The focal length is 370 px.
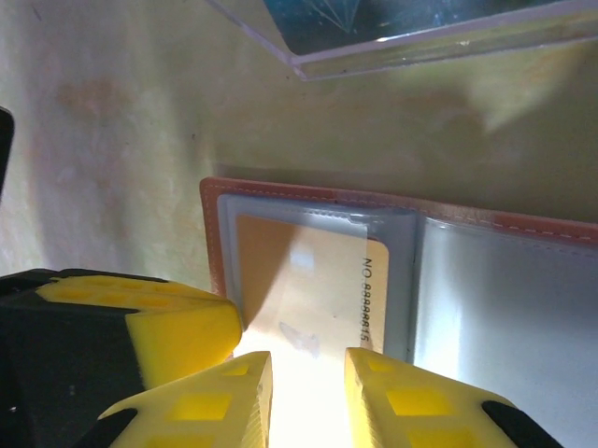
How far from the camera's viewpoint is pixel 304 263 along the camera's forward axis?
10.8cm

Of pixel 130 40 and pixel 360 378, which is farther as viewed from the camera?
pixel 130 40

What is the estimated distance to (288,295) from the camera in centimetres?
11.5

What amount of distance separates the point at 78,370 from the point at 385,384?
3.27 inches

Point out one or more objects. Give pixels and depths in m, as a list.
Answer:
- tan card (299, 280): 0.111 m

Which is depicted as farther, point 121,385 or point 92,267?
point 92,267

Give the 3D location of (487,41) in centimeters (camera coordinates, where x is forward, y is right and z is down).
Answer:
(7.5, 3.9, -3.8)

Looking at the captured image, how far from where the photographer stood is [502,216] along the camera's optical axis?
0.084 meters

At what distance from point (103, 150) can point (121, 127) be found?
0.025 meters

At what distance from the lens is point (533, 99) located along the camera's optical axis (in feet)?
0.246

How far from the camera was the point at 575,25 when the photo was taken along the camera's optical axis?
0.220ft

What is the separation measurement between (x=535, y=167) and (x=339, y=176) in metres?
0.050

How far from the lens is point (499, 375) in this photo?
0.285ft

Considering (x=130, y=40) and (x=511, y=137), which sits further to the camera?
(x=130, y=40)

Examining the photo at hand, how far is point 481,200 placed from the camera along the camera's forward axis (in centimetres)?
8.6

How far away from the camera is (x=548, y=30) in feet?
0.228

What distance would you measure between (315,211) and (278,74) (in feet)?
0.147

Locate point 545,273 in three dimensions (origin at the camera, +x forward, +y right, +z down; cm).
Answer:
(7.5, 5.1, 1.0)
